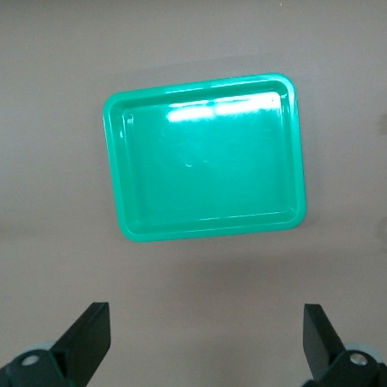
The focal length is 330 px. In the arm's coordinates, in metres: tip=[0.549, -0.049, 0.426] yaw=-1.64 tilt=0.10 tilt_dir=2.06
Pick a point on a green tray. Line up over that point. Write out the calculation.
Green tray: pixel (208, 158)
Spot straight below the gripper: (243, 187)
Gap right in the image ≈ -0.061 m
Gap up in the image ≈ 0.052 m
Image right, in the arm's axes = (cos(yaw), sin(yaw)) = (cos(-1.64), sin(-1.64)) = (-0.069, -0.998)
Image up, in the arm's axes = (-sin(yaw), cos(yaw)) = (0.998, -0.069)
Move = gap right · image right + gap up · image up = -0.061 · (-0.069, -0.998) + 0.052 · (0.998, -0.069) = (0.056, 0.057) m
Target = tip + move = (0.549, -0.049) + (0.056, 0.057) = (0.605, 0.008) m
Distance to move = √(0.056² + 0.057²) = 0.080 m
Lined up already (within 0.02 m)? 0.080 ≥ 0.02, so no
